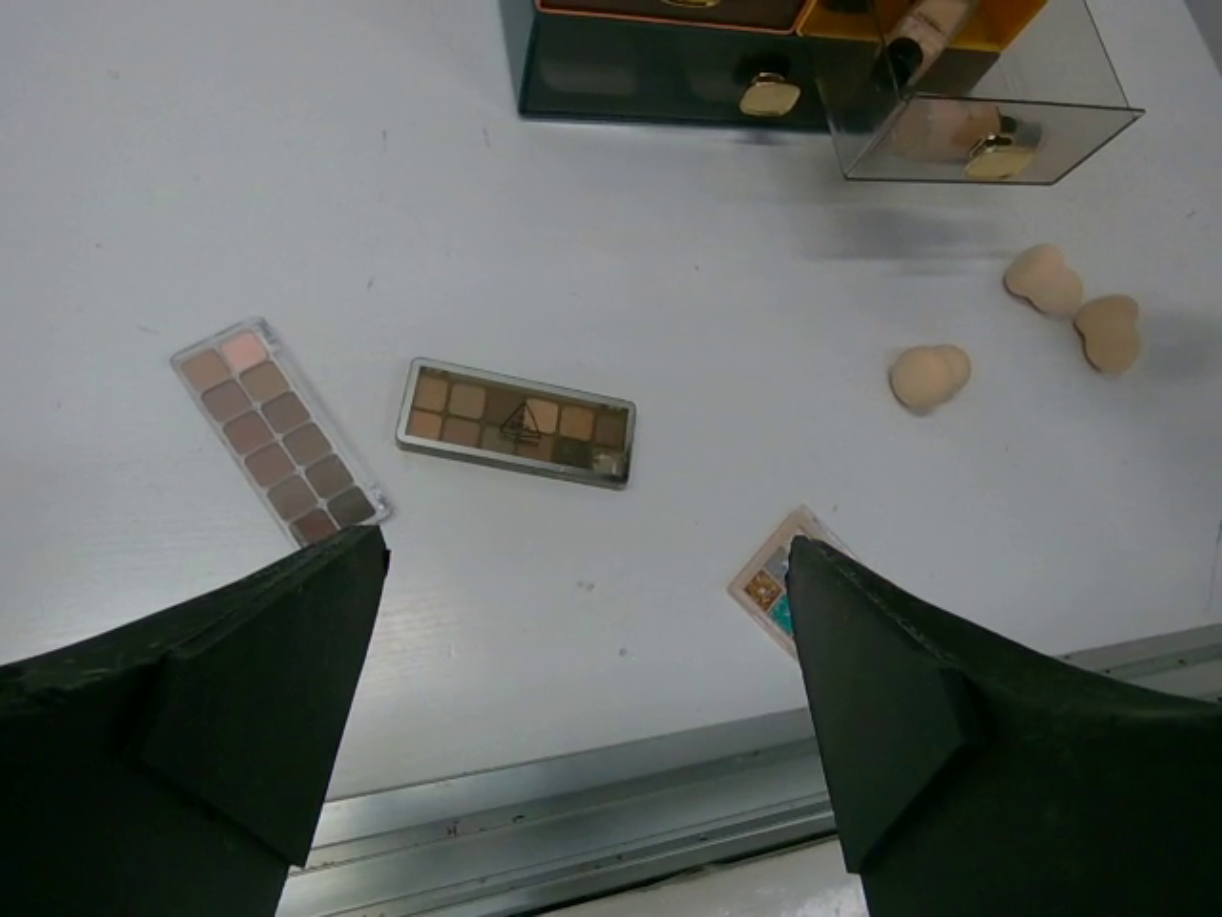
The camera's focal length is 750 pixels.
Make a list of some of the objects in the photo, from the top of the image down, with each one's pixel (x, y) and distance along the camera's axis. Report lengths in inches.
makeup bottle: [942, 128]; 16.1 in
beige makeup sponge: [1041, 276]; 20.9 in
beige makeup sponge: [1108, 327]; 21.2 in
small square eyeshadow palette: [241, 377]; 15.4 in
beige makeup sponge: [923, 379]; 18.7 in
small square eyeshadow palette: [449, 411]; 16.2 in

